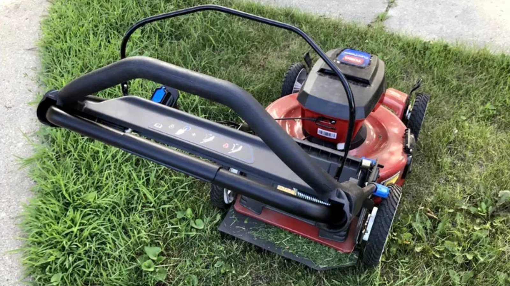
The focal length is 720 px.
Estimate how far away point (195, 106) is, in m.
2.33
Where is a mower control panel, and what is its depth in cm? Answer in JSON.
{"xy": [205, 139], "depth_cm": 145.0}
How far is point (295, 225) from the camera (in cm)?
183.3
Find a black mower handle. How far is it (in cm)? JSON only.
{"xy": [215, 95], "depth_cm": 129.6}
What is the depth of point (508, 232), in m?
1.96
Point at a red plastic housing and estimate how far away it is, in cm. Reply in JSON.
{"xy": [370, 148], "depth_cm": 196.7}
